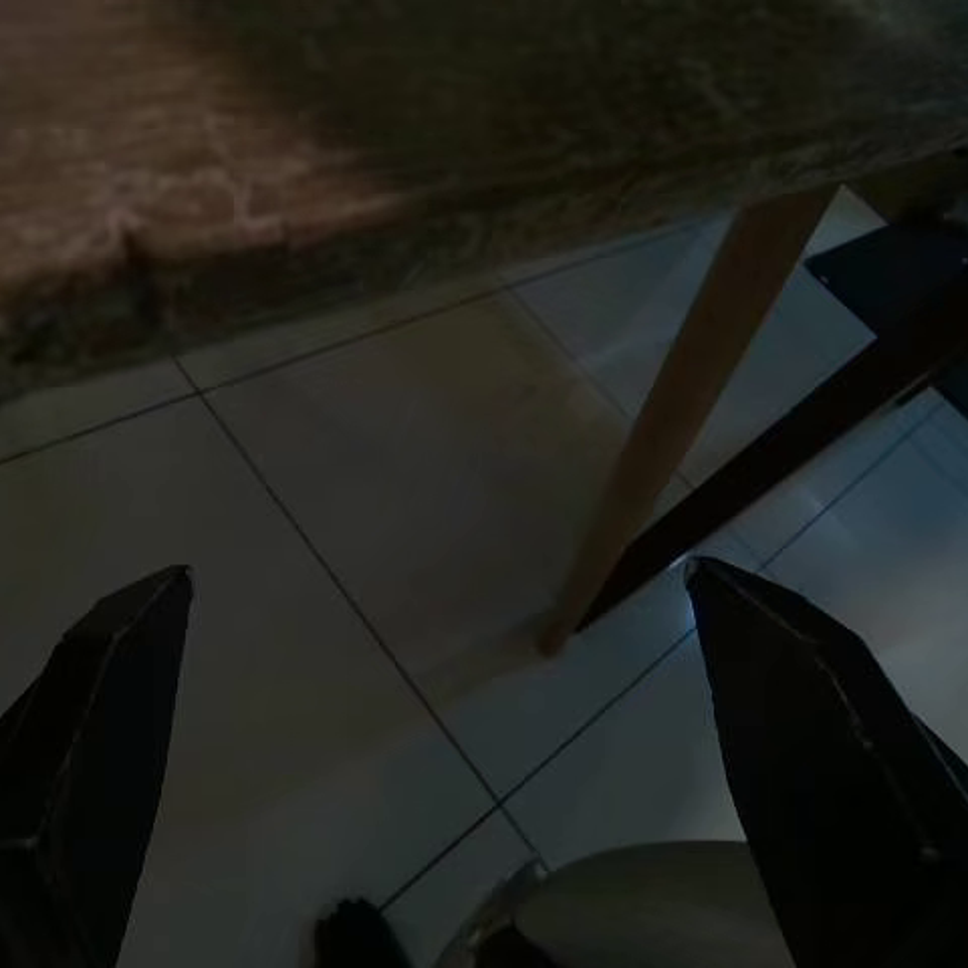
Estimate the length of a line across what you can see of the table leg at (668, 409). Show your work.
Actual size ≈ 4.3 cm
Edge pixels: (649, 399), (700, 426)
Size in pixels = √((700 - 649)² + (426 - 399)²) = 58 px
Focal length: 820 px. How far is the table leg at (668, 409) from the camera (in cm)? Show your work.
Depth = focal length × actual size / size in pixels = 820 × 4.3 / 58 = 60.8 cm
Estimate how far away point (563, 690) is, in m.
0.96
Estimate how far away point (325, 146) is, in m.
0.09
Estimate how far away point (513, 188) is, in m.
0.10
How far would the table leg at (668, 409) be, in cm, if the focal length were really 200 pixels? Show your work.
Depth = focal length × actual size / size in pixels = 200 × 4.3 / 58 = 14.8 cm
